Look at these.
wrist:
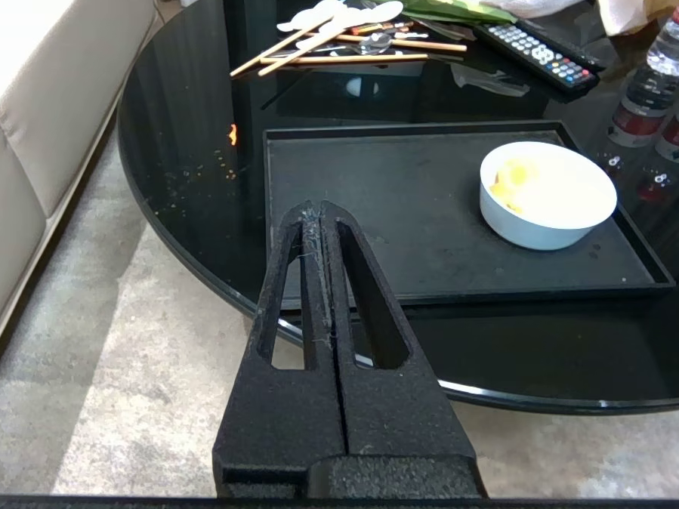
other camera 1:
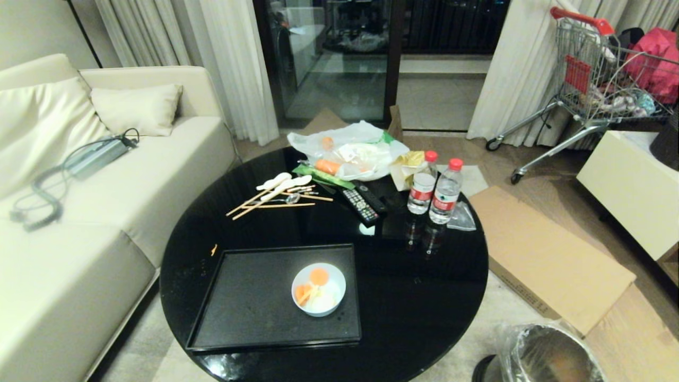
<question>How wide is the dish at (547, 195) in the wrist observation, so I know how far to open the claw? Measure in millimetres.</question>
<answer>About 124 millimeters, judging by the image.</answer>
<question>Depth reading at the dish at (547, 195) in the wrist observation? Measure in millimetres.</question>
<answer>Roughly 512 millimeters from the viewpoint.</answer>
